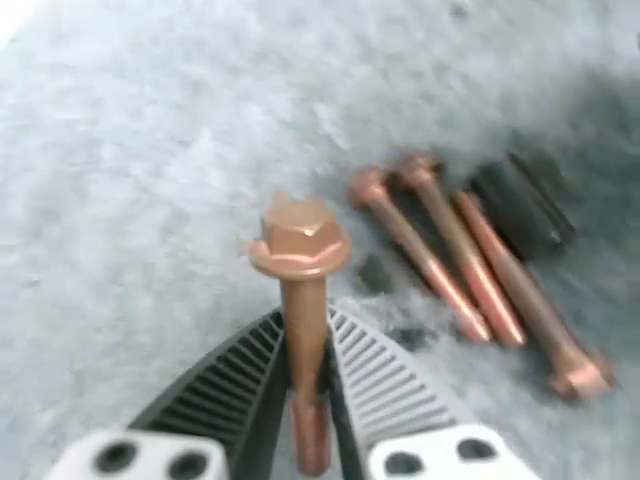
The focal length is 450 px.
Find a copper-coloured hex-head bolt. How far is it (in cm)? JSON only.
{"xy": [367, 189], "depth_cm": 16.7}
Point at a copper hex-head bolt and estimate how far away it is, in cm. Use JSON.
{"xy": [303, 245], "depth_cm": 9.6}
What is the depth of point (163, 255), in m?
0.213
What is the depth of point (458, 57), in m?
0.178
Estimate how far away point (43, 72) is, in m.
0.305
